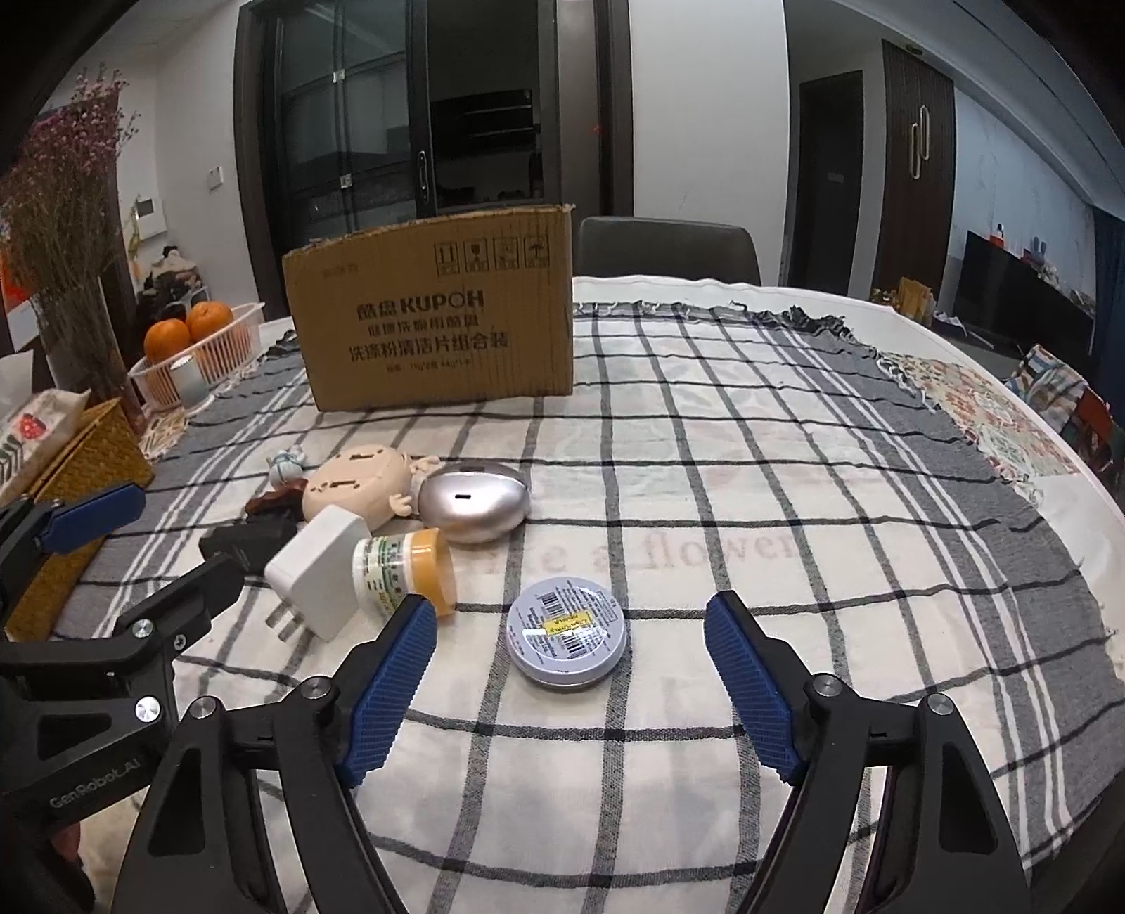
Input: Does the round tin at (x=568, y=630) fit in 0.03 metres of space side to side?
Output: no
Input: distance camera the round tin at (x=568, y=630)
Reply in plain English.
Output: 0.167 metres from the camera.
